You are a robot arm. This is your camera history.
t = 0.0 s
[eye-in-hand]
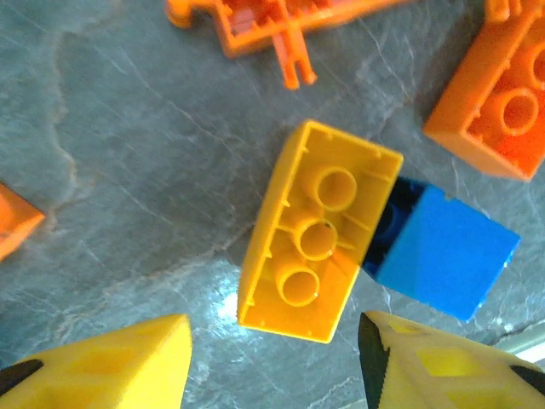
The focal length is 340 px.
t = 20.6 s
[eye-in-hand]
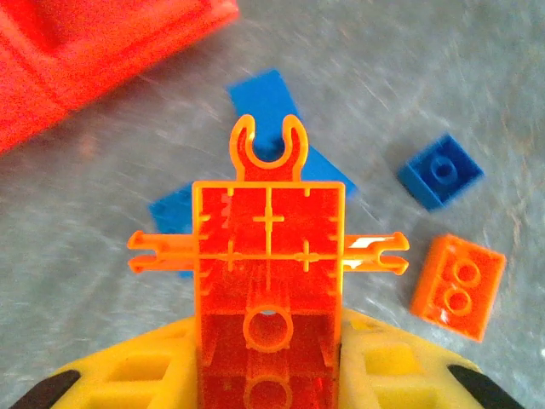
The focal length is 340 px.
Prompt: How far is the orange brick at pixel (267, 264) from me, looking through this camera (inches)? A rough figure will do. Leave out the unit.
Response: 3

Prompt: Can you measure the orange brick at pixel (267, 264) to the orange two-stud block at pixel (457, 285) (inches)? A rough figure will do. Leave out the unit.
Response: 6

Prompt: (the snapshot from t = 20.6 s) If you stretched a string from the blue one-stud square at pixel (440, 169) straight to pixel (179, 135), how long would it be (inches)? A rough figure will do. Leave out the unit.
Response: 6

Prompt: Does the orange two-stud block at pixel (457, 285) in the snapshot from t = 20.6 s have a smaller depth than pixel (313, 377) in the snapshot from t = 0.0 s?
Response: no

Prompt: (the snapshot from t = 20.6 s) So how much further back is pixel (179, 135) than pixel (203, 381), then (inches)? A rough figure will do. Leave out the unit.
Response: 6

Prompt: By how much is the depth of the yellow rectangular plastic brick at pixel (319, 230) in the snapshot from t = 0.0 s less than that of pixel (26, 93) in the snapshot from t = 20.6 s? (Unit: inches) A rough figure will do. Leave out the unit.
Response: 3

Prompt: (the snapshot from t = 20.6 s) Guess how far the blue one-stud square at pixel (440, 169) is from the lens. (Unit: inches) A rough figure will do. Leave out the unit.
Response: 8

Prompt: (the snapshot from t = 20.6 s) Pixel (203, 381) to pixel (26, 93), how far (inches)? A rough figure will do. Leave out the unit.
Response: 8

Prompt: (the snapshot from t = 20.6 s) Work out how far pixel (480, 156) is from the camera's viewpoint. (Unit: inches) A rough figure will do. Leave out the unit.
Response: 8

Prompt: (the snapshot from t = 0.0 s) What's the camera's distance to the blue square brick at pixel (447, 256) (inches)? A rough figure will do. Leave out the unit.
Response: 4

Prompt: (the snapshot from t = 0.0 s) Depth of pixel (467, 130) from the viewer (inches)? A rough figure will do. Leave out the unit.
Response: 4

